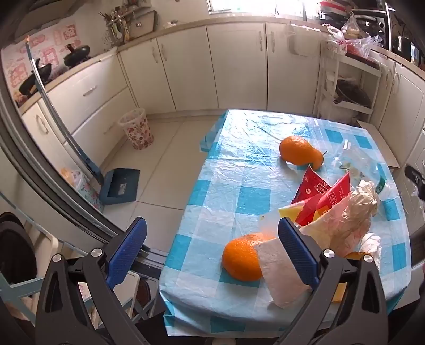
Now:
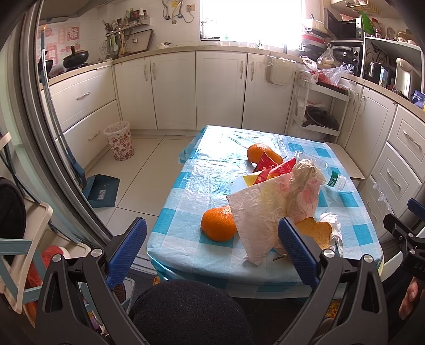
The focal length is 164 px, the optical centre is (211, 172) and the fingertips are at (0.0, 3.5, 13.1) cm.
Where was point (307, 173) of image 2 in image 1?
[367, 211]
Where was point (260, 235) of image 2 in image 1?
[294, 286]
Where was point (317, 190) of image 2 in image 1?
[371, 222]
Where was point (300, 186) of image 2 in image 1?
[355, 226]
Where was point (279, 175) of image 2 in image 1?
[330, 209]
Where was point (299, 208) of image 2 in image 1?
[345, 243]
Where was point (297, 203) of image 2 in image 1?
[344, 240]
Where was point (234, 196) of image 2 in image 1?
[266, 246]
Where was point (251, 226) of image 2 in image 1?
[284, 278]
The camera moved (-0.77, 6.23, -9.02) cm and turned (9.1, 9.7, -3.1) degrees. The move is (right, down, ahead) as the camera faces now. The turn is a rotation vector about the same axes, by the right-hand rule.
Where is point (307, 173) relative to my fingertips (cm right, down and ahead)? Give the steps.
In image 1: (367, 211)
Lens distortion: too large to triangulate
Depth by eye ~ 21.2 cm
Right of the camera ~ 14.2 cm
Down from the camera ~ 0.1 cm
From the fingertips = (right, down, depth) - fingertips = (14.2, 0.1, 21.2) - (0.0, 3.5, 13.1) = (14.2, -3.4, 8.1) cm
Between the fingers? no
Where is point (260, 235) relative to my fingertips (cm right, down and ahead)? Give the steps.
In image 1: (294, 286)
Lens distortion: too large to triangulate
Depth by eye ~ 21.4 cm
Right of the camera ~ 7.1 cm
Down from the camera ~ 9.0 cm
From the fingertips = (right, down, depth) - fingertips = (7.1, 9.0, 21.4) - (0.0, 3.5, 13.1) = (7.1, 5.5, 8.3) cm
Between the fingers? no
